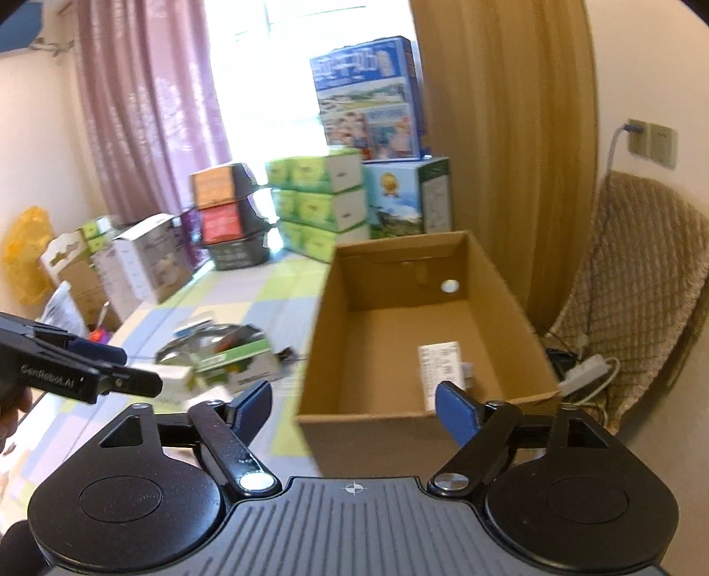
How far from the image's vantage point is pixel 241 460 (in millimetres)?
64

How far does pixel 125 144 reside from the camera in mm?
1447

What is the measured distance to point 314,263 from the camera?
783 millimetres

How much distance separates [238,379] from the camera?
18.09 inches

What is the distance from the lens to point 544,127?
0.668m

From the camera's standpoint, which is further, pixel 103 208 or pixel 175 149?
pixel 103 208

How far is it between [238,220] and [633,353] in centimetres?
98.1

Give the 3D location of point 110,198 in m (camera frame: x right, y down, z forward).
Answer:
(-1.577, -0.705, 1.644)

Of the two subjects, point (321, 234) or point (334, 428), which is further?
point (321, 234)

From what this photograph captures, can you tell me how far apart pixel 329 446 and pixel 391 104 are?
64.2 cm

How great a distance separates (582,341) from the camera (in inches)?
29.79

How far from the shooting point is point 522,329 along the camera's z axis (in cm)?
30.3

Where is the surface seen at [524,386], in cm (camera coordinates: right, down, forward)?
(17.4, 8.1, 30.0)

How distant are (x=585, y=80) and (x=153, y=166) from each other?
78.18 inches

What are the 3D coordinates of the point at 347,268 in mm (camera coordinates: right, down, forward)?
(-11, -64, 541)

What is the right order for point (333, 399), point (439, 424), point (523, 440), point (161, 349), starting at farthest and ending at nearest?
1. point (161, 349)
2. point (333, 399)
3. point (439, 424)
4. point (523, 440)

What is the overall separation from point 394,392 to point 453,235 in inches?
10.15

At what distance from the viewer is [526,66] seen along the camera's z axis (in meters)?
0.583

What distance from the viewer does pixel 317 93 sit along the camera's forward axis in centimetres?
63.8

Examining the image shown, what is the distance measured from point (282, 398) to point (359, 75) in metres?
0.641

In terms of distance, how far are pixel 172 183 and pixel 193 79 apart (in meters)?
0.597

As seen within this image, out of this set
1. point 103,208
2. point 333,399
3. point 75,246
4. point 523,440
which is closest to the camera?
point 523,440

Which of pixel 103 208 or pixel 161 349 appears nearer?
pixel 161 349
